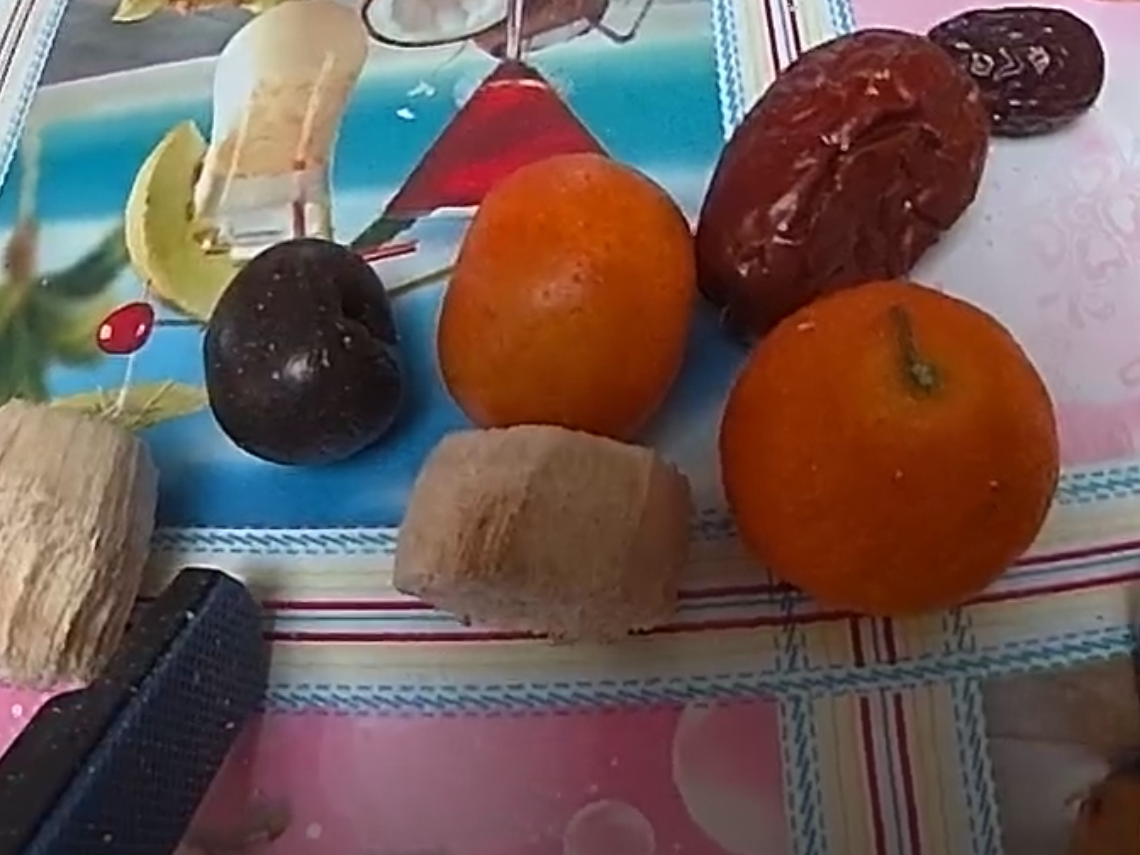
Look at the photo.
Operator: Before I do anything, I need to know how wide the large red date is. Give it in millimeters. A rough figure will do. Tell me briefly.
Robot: About 28 mm, judging by the image.
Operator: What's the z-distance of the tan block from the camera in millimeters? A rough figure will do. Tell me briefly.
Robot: About 93 mm from the camera.
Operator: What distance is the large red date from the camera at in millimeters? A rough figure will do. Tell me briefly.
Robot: I'd say 120 mm.
